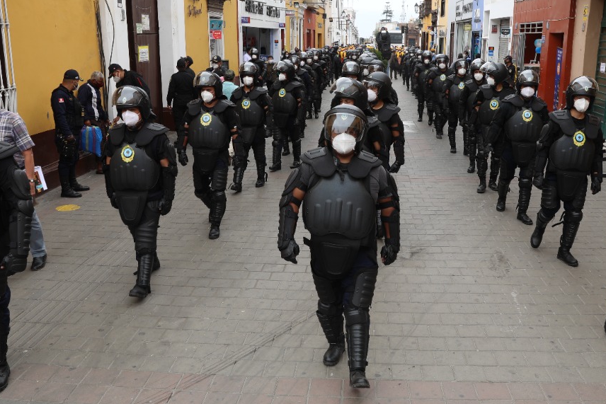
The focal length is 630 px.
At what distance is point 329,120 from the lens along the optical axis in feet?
13.4

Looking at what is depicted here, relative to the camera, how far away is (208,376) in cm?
444

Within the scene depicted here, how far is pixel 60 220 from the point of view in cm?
830

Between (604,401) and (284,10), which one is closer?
(604,401)

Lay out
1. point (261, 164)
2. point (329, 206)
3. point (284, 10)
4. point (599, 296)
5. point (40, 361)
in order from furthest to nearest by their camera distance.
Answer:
1. point (284, 10)
2. point (261, 164)
3. point (599, 296)
4. point (40, 361)
5. point (329, 206)

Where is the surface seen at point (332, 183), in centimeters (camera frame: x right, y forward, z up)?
(19, 399, 12)

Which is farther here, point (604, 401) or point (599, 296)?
point (599, 296)

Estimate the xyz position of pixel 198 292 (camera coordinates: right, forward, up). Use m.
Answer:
(-0.96, 5.93, -0.84)

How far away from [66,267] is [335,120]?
3891mm

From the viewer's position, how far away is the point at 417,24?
75575mm

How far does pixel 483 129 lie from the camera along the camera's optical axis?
9475mm

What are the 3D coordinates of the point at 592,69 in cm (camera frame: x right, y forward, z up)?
(688, 1476, 315)

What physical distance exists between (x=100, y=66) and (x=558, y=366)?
9583 millimetres

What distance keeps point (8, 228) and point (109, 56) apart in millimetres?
7978

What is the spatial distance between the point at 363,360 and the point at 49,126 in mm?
7336

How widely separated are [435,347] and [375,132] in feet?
8.51

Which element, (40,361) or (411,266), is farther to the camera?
(411,266)

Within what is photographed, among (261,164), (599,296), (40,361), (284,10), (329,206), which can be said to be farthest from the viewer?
(284,10)

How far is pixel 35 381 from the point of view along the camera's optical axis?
441 centimetres

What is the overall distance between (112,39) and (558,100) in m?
11.5

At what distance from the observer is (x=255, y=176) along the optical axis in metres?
11.0

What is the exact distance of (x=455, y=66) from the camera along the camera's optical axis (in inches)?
501

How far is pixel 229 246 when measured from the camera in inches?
287
